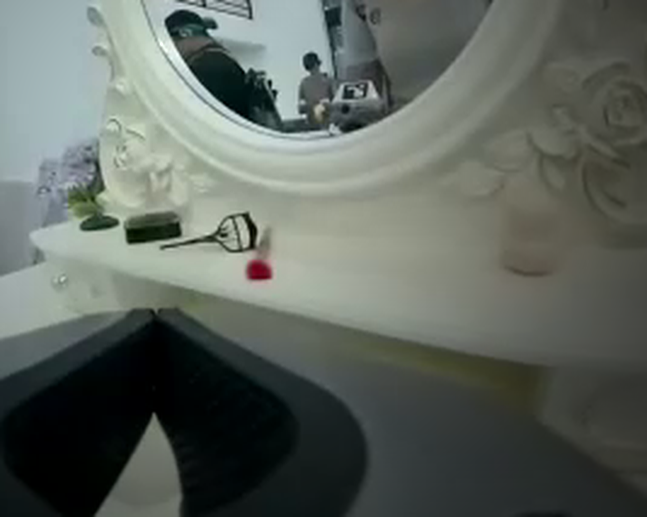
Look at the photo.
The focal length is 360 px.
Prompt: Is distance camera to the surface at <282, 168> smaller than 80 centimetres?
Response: yes

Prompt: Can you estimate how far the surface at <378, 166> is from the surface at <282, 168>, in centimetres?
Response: roughly 9.0 centimetres

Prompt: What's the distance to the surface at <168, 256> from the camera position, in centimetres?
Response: roughly 33.6 centimetres

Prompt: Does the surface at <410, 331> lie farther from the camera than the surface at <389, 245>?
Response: no

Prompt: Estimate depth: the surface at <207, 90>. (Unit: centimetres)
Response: roughly 38.2 centimetres

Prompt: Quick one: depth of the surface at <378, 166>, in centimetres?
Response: roughly 30.8 centimetres

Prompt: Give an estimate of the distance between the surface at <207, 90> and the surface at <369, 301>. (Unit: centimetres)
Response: roughly 29.5 centimetres

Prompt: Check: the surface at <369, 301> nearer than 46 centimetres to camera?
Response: yes

